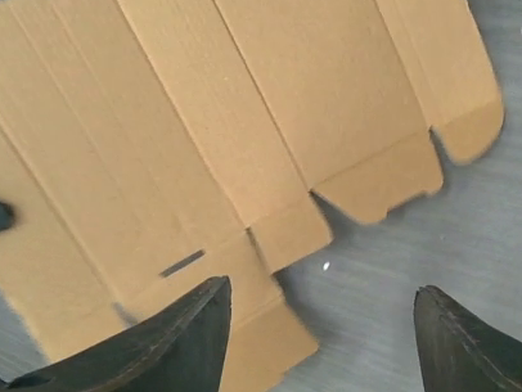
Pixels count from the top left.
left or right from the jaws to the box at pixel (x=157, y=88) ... left
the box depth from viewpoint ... 11.4 inches
